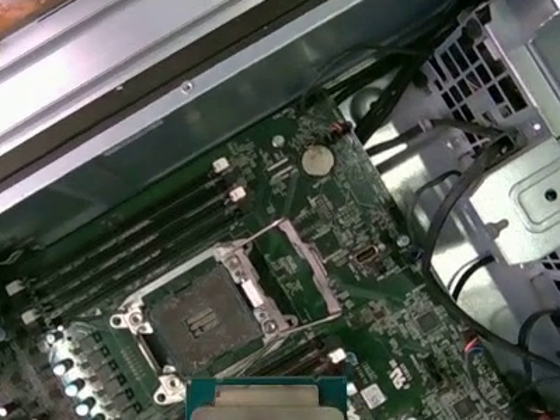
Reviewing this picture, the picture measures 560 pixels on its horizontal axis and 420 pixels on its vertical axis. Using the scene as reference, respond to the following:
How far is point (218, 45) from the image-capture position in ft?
0.684

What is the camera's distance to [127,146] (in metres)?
0.225

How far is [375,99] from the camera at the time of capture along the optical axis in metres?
0.383

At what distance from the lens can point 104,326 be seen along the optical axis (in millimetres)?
342

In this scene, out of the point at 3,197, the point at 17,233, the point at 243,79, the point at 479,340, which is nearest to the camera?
the point at 3,197

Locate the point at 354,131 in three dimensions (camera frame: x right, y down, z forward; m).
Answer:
(0.048, -0.051, 0.373)

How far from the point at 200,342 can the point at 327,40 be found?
0.640 ft

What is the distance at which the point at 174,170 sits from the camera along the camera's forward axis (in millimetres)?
350

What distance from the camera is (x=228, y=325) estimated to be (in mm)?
345

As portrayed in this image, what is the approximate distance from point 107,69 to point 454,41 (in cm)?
22.2

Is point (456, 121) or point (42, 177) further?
point (456, 121)

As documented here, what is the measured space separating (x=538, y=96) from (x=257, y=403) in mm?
220

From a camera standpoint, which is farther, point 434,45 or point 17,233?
point 434,45

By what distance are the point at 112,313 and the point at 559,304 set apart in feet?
0.954

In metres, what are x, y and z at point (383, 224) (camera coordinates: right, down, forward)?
(0.065, 0.009, 0.360)

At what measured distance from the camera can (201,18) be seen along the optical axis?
38.5cm

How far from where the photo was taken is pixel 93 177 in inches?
9.71

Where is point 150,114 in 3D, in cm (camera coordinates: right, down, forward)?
(-4.8, -3.5, 20.5)

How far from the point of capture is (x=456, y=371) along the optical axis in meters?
0.356

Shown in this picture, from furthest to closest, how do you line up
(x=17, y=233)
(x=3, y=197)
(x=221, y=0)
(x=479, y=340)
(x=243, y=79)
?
(x=221, y=0) → (x=479, y=340) → (x=17, y=233) → (x=243, y=79) → (x=3, y=197)

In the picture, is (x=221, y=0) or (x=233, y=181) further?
(x=221, y=0)

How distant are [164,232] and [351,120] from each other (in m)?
0.145

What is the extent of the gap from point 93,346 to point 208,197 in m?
0.118
